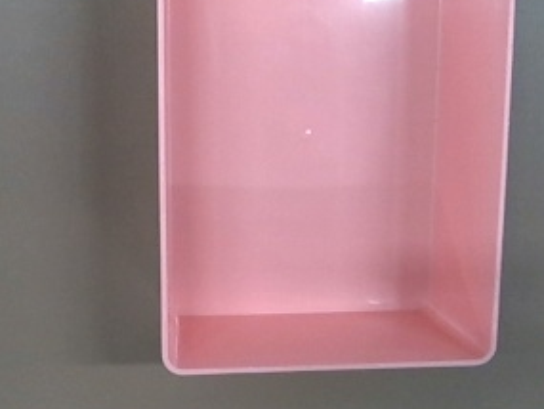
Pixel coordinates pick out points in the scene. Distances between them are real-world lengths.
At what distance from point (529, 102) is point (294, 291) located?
248mm

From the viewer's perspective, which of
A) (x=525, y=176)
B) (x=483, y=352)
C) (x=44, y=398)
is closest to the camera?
(x=483, y=352)

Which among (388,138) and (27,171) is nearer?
(27,171)

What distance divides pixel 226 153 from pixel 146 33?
115mm

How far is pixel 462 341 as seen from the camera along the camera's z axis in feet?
1.92

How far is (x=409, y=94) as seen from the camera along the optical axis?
24.35 inches

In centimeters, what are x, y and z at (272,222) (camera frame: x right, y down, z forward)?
(-0.2, 1.5, 61.6)

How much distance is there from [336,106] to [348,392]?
245 millimetres

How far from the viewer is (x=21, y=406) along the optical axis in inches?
23.82

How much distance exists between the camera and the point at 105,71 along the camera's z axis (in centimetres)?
57.2

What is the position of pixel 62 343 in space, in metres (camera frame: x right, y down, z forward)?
(-0.176, 0.116, 0.602)

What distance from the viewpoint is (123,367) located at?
24.19 inches

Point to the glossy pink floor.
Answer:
(312, 136)

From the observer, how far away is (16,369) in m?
0.60

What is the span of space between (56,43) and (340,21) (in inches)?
8.91

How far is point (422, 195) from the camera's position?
2.083 ft

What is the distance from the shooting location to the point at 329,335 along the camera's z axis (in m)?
0.59

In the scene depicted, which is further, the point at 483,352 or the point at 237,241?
the point at 237,241
